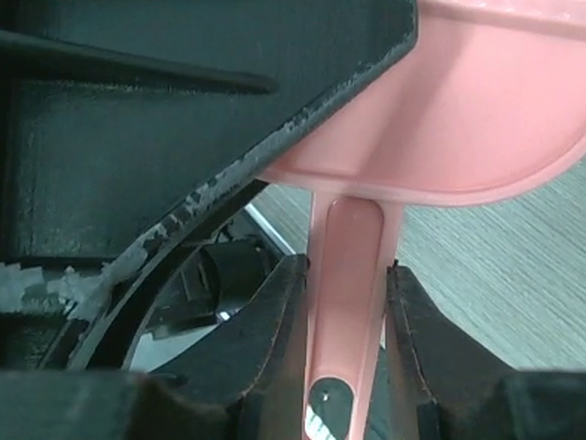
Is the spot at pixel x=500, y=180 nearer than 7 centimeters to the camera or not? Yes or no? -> no
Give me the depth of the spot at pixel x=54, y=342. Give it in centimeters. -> ~9.4 centimeters
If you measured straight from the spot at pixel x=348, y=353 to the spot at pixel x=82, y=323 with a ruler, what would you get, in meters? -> ~0.077 meters
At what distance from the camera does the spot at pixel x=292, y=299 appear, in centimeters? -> ~11.2 centimeters
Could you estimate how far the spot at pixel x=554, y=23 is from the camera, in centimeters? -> ~11.1 centimeters
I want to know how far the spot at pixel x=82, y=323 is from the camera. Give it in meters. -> ~0.094 meters
